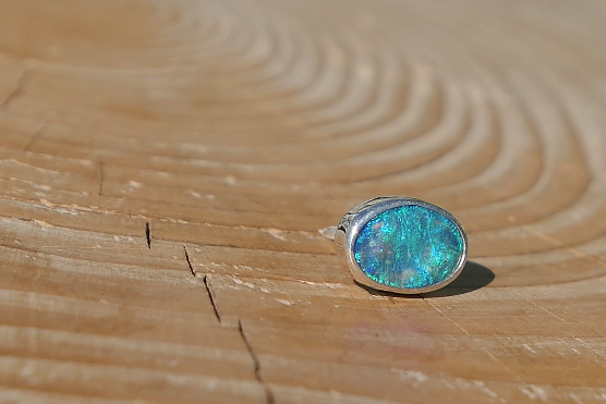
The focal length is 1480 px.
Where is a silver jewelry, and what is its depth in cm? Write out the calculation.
Position in the image: (401, 245)
Opposite edges: (322, 232), (467, 255)
Span in pixels = √((467 - 322)² + (255 - 232)²) = 147 px
True span ≈ 1.7 cm
Distance from the camera = focal length × true span / span in pixels = 1480 × 1.7 / 147 = 17.1 cm
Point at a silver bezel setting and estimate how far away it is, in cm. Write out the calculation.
Position in the image: (367, 215)
Opposite edges: (337, 228), (467, 258)
Span in pixels = √((467 - 337)² + (258 - 228)²) = 133 px
True span ≈ 1.5 cm
Distance from the camera = focal length × true span / span in pixels = 1480 × 1.5 / 133 = 16.7 cm
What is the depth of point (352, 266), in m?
0.166
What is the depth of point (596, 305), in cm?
17.0
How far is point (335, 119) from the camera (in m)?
0.213
